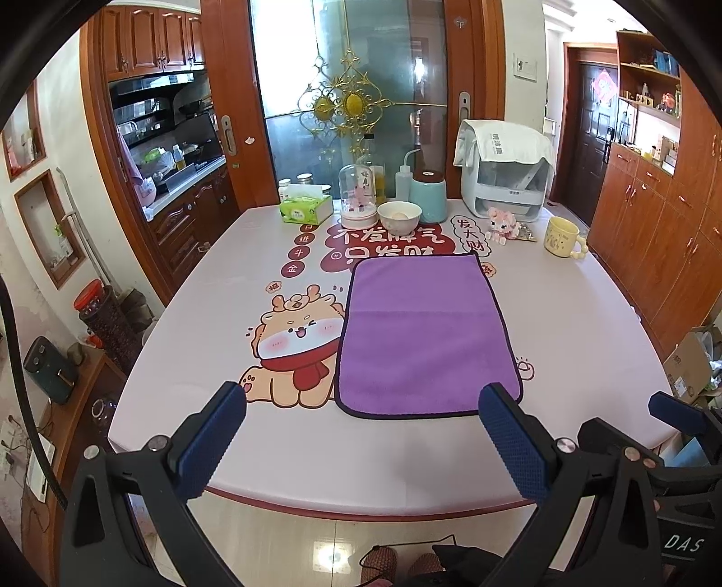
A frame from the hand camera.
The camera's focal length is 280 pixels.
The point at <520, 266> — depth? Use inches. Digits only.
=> 23.0
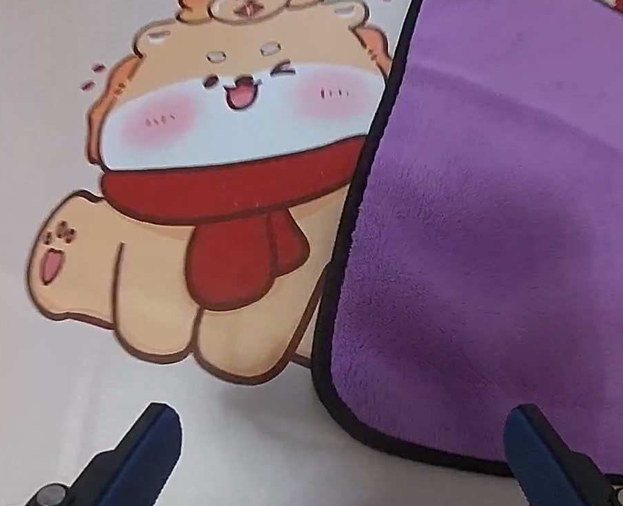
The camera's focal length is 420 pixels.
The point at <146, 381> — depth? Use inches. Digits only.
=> 7.0
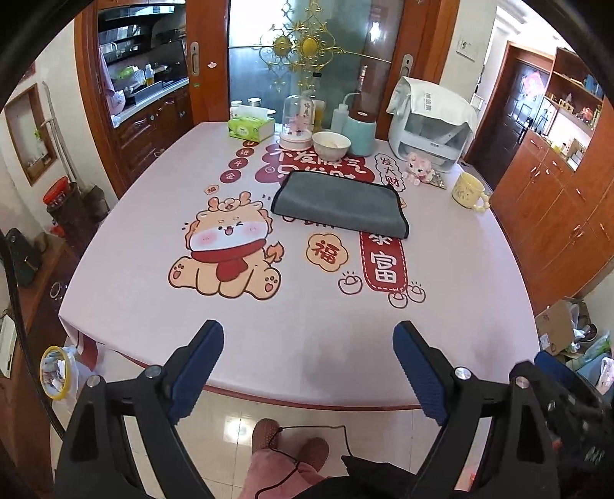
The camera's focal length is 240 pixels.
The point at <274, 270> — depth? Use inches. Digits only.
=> 16.3
